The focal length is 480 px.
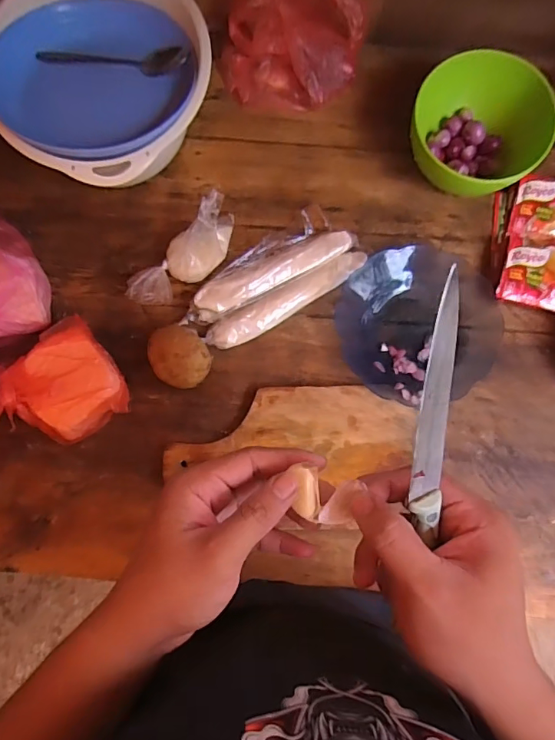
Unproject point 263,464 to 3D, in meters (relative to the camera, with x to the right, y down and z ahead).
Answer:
(-0.009, 0.058, 0.282)

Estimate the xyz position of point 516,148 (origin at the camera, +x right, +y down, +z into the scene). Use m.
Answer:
(0.265, -0.240, 0.606)

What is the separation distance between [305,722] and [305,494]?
117 millimetres

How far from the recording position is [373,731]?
0.718 feet

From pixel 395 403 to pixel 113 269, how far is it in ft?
1.232

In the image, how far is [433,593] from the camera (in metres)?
0.229

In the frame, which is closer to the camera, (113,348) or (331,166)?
(113,348)

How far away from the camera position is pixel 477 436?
578 millimetres

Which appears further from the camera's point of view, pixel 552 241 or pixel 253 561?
pixel 552 241

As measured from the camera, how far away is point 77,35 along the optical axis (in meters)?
0.558

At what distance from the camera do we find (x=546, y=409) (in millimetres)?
584

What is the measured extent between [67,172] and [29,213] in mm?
149

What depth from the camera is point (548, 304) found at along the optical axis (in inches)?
23.59

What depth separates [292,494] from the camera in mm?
269

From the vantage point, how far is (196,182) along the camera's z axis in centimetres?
62.9

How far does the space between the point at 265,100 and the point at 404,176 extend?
19.3 cm

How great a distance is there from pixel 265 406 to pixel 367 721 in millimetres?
360

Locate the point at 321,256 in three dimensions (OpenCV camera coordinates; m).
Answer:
(0.048, -0.125, 0.584)

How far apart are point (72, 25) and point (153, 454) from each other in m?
0.465

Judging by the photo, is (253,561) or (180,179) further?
(180,179)

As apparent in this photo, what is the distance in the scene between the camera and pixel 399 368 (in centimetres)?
57.7
